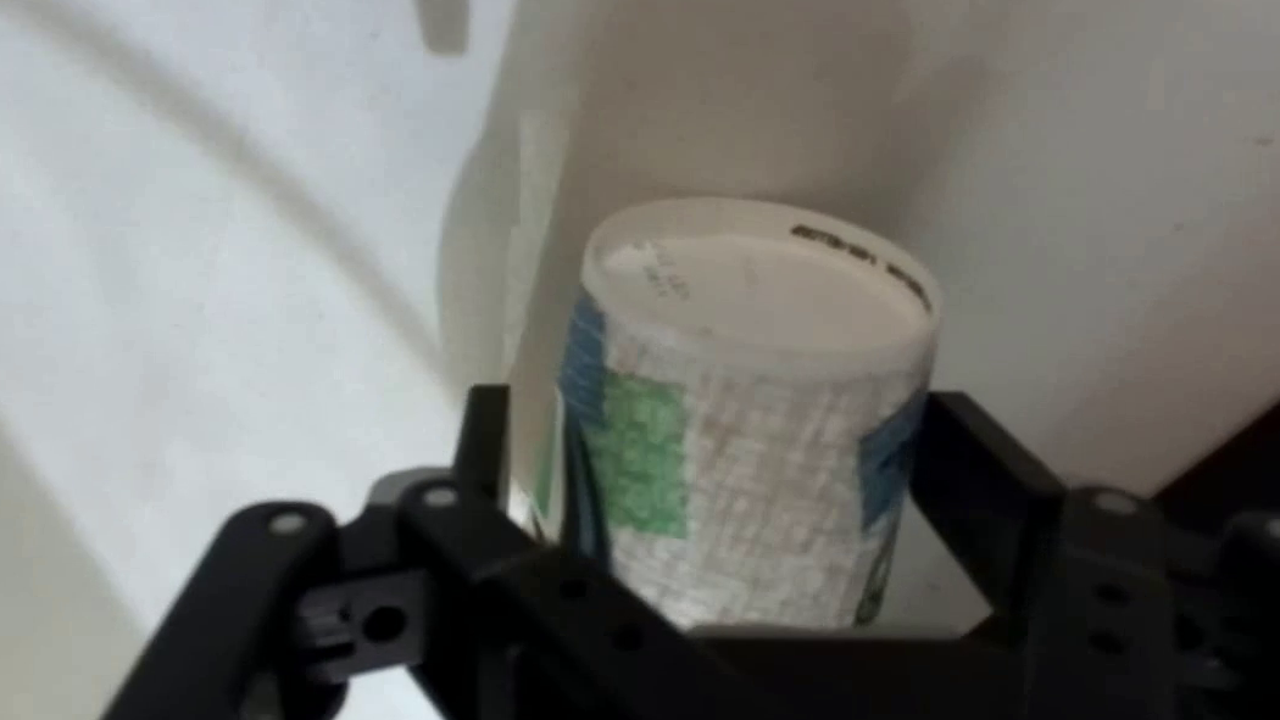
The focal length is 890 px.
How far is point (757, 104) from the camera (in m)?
0.165
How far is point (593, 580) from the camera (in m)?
0.095
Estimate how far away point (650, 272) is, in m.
0.148
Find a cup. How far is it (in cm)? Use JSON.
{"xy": [747, 479], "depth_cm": 13.3}
